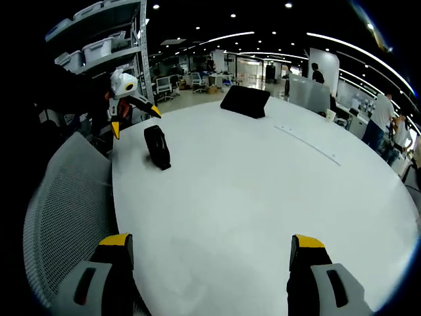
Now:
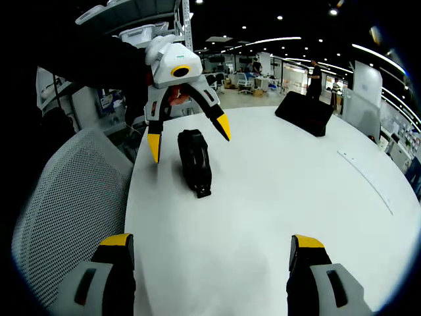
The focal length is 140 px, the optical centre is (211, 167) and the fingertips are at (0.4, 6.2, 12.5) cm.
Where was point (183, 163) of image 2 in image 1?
[150, 150]
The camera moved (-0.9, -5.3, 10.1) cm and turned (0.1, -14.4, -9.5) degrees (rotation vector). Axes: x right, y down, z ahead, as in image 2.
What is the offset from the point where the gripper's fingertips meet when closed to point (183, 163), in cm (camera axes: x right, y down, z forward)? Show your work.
Same point in image 1: (150, 150)
Lens distortion: too large to triangulate
Estimated depth ≈ 23.3 cm
Right of the camera = (x - centre x) · depth / focal length = (183 - 211) · 23.3 / 140 = -4.7 cm
Down from the camera = (y - centre y) · depth / focal length = (163 - 167) · 23.3 / 140 = -0.7 cm
From the fingertips = (right, down, depth) - fingertips = (-4.7, -0.7, 23.3) - (0.4, 6.2, 12.5) = (-5.1, -6.9, 10.8) cm
If I closed now, would that point be between the fingertips? no
